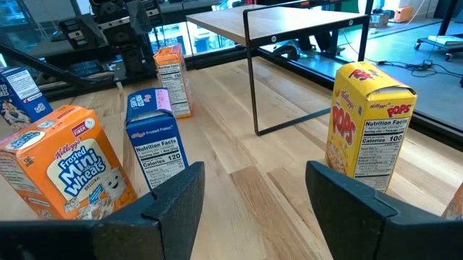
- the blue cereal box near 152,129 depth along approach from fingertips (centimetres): 9
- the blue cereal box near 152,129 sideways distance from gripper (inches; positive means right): -3
